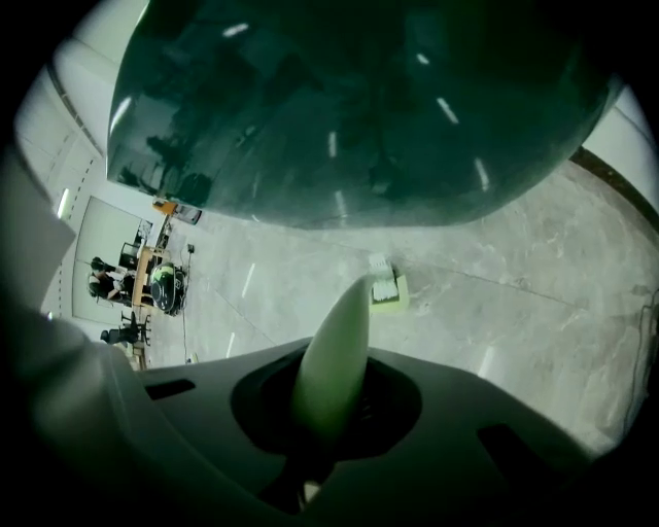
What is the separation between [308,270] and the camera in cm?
51.7

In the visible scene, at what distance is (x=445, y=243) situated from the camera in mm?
354

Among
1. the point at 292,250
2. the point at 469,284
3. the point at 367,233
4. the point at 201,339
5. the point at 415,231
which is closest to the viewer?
the point at 469,284

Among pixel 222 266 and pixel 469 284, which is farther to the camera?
pixel 222 266

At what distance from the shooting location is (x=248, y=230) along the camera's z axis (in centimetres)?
75.6

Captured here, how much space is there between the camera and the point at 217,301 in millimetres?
741

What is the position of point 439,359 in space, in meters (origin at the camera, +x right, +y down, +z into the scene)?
(0.263, 0.240, 0.293)

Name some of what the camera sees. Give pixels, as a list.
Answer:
- handle (338, 340)

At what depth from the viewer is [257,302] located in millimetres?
590

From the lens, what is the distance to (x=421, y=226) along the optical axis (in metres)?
0.386

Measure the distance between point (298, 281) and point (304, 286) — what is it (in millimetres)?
33

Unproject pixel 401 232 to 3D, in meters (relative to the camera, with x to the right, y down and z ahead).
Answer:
(0.199, -0.082, 0.413)

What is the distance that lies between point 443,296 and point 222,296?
0.949 m

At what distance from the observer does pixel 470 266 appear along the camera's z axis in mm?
314

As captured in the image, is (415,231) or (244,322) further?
(244,322)

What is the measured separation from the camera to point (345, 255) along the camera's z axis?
471mm

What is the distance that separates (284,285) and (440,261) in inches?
19.57

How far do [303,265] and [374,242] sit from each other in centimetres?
25.0
